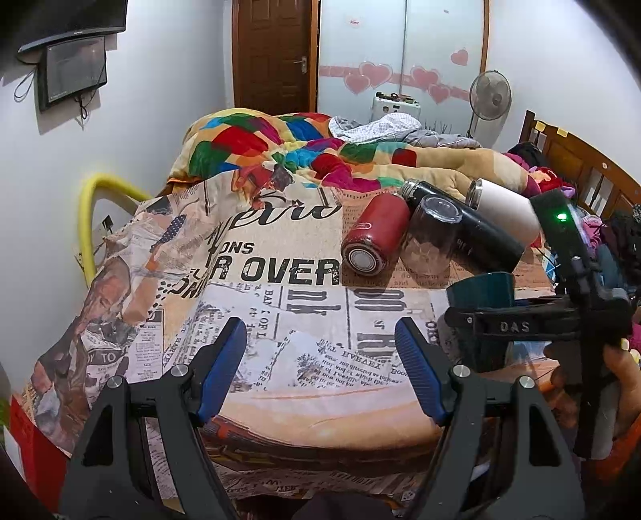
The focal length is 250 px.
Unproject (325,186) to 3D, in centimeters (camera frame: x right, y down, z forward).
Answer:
(0.9, -17.6, 59.0)

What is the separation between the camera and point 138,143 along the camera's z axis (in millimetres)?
1065

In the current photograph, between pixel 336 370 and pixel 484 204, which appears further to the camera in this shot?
pixel 484 204

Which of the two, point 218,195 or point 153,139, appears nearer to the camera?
point 218,195

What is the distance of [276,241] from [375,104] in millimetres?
1721

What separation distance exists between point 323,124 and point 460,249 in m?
0.898

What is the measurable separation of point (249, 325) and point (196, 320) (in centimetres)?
6.4

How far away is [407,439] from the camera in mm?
166

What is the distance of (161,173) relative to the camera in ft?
4.525

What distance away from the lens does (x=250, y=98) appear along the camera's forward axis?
2.267 meters

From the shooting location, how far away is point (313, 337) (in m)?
0.238

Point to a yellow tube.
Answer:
[88, 224]

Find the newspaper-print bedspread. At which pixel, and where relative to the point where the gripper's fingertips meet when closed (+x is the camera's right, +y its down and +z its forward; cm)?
(280, 301), offset (-4.6, 1.3, 14.0)

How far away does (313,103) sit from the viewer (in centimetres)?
180.1

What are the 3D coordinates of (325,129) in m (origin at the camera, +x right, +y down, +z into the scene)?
(0.019, -0.561, 0.969)

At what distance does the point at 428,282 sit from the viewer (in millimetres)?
288

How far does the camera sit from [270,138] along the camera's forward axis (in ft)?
2.509

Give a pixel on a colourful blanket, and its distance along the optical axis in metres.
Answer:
(280, 148), 0.779 metres

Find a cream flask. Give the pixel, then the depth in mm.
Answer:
(506, 214), 304 mm

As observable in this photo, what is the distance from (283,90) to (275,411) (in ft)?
9.318

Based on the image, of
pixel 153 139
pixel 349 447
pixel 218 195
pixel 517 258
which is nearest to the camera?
pixel 349 447

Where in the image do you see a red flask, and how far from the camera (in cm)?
(375, 236), 25.7 cm

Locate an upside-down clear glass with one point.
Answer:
[431,237]
